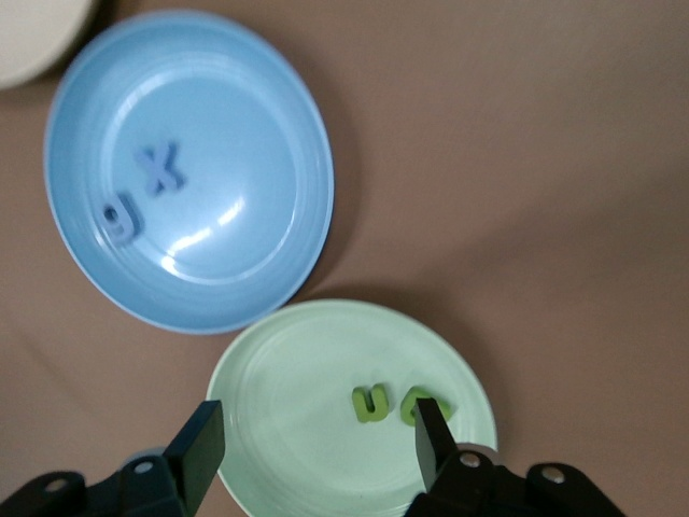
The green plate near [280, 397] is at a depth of 12.0 inches.
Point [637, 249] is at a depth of 9.8 inches.
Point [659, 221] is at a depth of 9.6 inches.
